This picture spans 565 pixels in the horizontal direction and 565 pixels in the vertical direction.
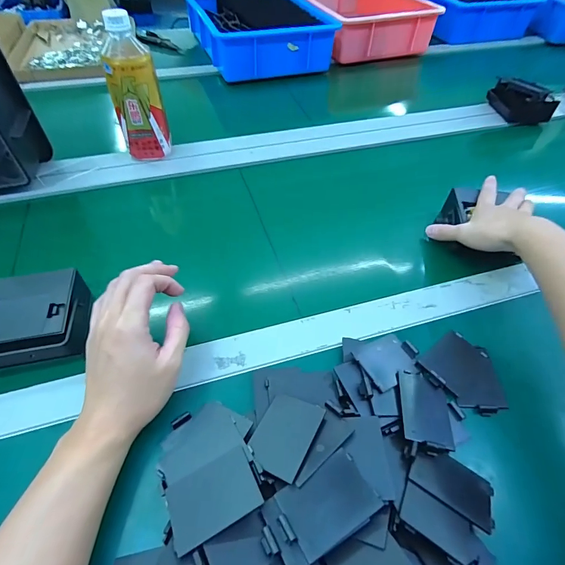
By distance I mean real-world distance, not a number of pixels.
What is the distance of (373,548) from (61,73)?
1003mm

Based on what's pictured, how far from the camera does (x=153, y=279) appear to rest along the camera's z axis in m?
0.287

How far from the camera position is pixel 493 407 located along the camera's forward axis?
0.308 m

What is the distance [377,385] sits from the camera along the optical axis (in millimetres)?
305

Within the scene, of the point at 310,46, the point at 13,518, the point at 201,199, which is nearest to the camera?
the point at 13,518

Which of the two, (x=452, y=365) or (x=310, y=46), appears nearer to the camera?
(x=452, y=365)

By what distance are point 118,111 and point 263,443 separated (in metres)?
0.494

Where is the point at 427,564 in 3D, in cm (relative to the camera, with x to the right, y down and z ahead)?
(9.3, 18.1, 22.5)

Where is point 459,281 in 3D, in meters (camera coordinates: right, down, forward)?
(0.206, -0.001, 0.409)

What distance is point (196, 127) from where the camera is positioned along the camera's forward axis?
831mm

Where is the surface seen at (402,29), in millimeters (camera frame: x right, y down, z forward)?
(281, -592, 821)

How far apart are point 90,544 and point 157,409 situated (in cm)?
9.0

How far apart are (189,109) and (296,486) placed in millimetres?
813

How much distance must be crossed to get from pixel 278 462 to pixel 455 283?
285 millimetres

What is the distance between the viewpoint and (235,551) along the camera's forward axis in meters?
0.221

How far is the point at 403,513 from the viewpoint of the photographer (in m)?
0.234

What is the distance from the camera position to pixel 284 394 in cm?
30.8

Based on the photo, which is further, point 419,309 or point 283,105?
point 283,105

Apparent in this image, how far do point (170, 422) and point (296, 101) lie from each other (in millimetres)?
801

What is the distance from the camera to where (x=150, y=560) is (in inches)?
8.81

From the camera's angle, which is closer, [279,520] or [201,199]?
[279,520]

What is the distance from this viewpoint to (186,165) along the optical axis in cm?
55.4

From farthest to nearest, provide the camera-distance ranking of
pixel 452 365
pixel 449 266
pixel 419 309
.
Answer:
pixel 449 266 → pixel 419 309 → pixel 452 365
